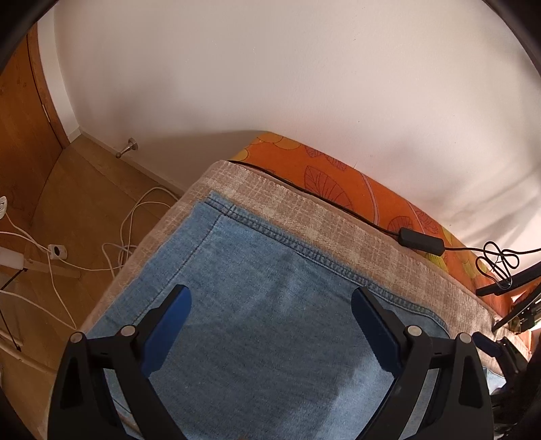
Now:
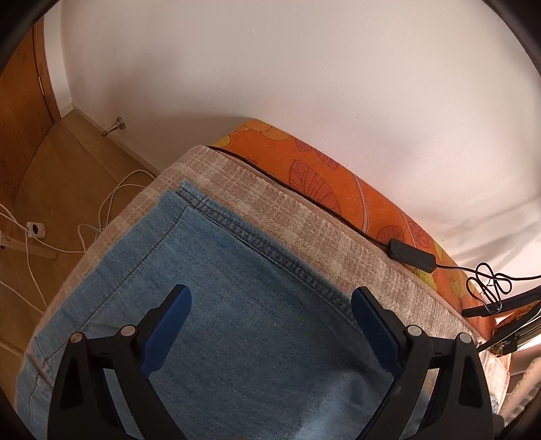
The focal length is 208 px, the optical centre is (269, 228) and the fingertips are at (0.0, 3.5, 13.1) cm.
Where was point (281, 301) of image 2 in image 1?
[308, 287]
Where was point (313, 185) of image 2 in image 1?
[326, 187]
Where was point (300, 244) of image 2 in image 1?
[321, 239]
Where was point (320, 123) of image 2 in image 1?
[324, 129]
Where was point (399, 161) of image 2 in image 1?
[401, 157]
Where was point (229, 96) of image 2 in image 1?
[240, 113]
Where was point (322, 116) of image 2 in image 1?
[326, 124]
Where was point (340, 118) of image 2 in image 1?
[343, 124]
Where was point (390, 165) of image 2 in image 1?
[392, 161]
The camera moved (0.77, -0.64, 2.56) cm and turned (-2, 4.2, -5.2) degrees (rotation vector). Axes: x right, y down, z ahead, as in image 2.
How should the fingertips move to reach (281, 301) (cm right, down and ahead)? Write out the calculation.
Match in image 1: (308, 287)
Lens distortion: small
Without the rotation = (308, 287) rotated by (2, -4.2, 5.2) degrees = (287, 281)
Parallax in y = 281 − 301 = -20 px
Pixels from centre = 281 − 228 = 53 px
Depth = (focal length × move down − pixels from centre × move ahead) ÷ parallax = (208 × (-0.64) − 53 × 2.56) ÷ (-20) = (-133.12 − 135.68) ÷ (-20) = -268.8 ÷ (-20) = 13.4 cm
Right of the camera ≈ 0.8 cm
Down from the camera ≈ 4.9 cm
Offset = (right, down, depth) − fingertips = (0.8, 4.9, 13.4) − (0.0, 3.5, 13.1) = (0.8, 1.4, 0.3) cm
If I closed now, would that point be between the fingertips? maybe
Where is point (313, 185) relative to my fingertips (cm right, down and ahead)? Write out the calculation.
Match in image 1: (326, 187)
Lens distortion: small
Without the rotation = (326, 187) rotated by (2, -4.2, 5.2) degrees = (314, 185)
Parallax in x = 314 − 313 = 1 px, too small to triangulate
Estimated depth ≈ 21.1 cm
Right of the camera ≈ 4.6 cm
Down from the camera ≈ -4.5 cm
Offset = (right, down, depth) − fingertips = (4.6, -4.5, 21.1) − (0.0, 3.5, 13.1) = (4.6, -8.0, 8.0) cm
If I closed now, would that point be between the fingertips? no
